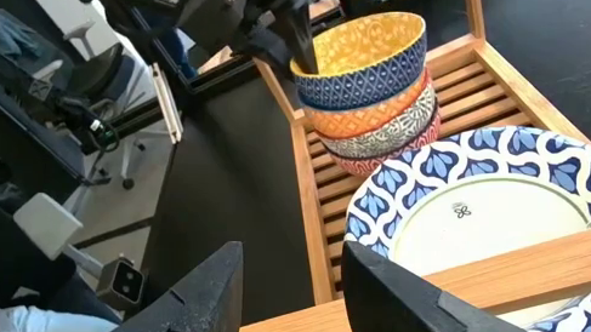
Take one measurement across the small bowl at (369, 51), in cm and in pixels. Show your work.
True size ≈ 10.8 cm
Opposite edges: (295, 80), (425, 45)
Apparent size = sqrt((425 - 295)^2 + (80 - 45)^2) = 135 px
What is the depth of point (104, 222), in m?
2.213
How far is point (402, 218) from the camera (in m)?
0.330
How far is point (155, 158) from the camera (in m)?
2.431
